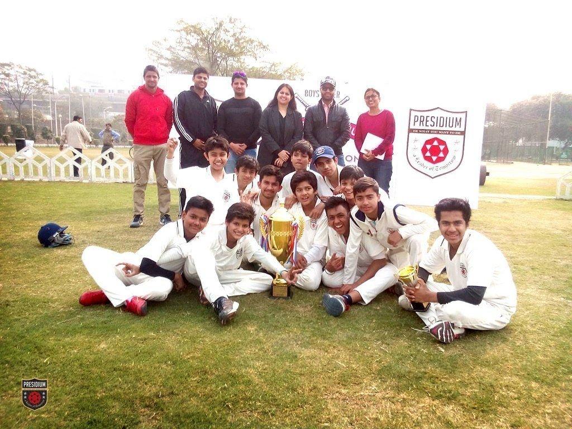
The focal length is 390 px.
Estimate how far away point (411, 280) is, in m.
2.641
